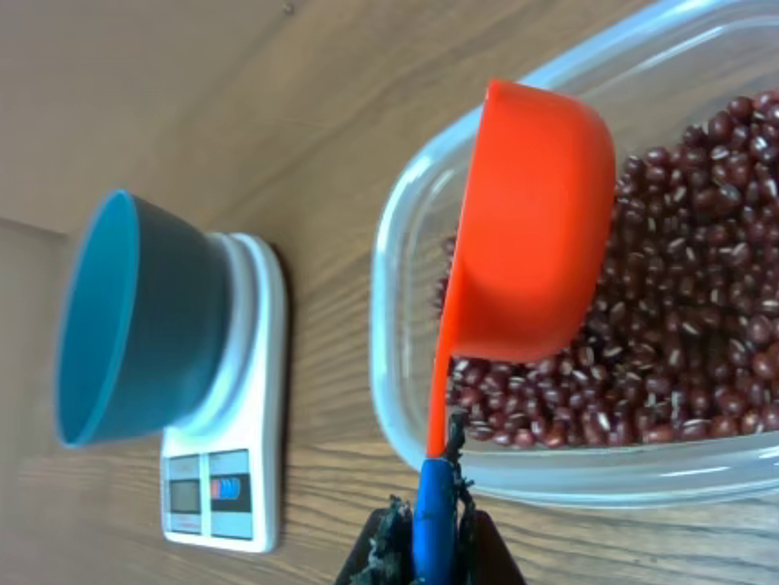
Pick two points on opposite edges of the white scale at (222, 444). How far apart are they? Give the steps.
Actual size ≈ 21.0 cm
Edge pixels: (217, 548), (230, 234)
Apparent size = √((230 - 217)² + (548 - 234)²) = 314 px
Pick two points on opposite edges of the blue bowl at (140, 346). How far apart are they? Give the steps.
Actual size ≈ 13.9 cm
Edge pixels: (123, 437), (166, 212)
Apparent size = √((166 - 123)² + (437 - 212)²) = 229 px
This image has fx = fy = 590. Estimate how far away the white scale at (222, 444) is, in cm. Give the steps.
Distance = focal length × actual size / apparent size = 590 × 21.0 / 314 = 39.5 cm
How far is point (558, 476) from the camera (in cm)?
14.8
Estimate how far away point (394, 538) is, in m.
0.08
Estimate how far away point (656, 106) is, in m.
0.17
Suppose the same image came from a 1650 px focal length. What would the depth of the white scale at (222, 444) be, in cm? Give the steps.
Distance = focal length × actual size / apparent size = 1650 × 21.0 / 314 = 110.4 cm
